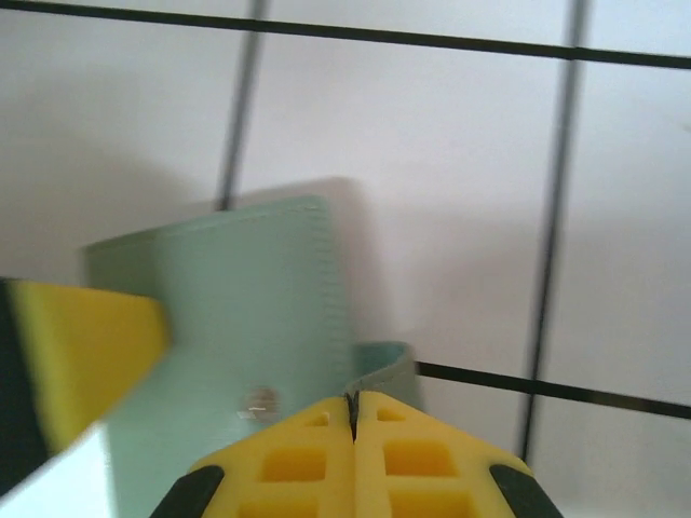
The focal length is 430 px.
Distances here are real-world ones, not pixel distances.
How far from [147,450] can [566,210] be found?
138 mm

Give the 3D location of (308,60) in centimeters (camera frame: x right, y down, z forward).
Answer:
(-1.2, -6.4, 13.5)

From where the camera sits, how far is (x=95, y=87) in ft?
0.465

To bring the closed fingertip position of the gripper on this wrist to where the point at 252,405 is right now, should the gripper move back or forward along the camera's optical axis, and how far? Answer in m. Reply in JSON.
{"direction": "forward", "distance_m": 0.024}

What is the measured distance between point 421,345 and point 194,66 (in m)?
0.115

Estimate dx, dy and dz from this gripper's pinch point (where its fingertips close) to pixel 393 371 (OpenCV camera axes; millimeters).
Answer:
(11, -6, 19)

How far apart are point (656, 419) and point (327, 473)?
107 mm

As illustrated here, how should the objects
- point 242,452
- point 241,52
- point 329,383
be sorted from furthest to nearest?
point 241,52
point 329,383
point 242,452

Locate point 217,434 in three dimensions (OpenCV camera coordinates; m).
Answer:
(-0.035, 0.047, 0.118)

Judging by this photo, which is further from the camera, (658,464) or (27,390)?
(658,464)

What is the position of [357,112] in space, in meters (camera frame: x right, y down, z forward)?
(0.004, -0.047, 0.132)

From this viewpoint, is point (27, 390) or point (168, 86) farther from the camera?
point (168, 86)

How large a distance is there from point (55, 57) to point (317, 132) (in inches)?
3.76

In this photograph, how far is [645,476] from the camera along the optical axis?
117 millimetres

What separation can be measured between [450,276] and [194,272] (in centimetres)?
7.4

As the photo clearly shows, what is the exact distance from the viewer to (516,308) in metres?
0.124

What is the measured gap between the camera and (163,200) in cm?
13.7

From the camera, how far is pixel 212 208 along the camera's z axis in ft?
0.442

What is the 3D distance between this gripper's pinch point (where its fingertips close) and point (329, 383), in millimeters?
23

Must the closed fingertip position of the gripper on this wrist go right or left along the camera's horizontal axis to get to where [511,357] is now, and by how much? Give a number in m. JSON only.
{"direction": "right", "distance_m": 0.046}

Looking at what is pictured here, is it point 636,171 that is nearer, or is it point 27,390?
point 27,390

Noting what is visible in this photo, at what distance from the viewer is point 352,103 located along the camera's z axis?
133mm

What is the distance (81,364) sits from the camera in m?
0.087

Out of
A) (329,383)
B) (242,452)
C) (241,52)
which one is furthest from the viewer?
(241,52)

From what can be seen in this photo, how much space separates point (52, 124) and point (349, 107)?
10.1cm

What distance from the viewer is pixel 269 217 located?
0.389 feet

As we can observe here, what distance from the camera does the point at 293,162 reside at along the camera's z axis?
133mm
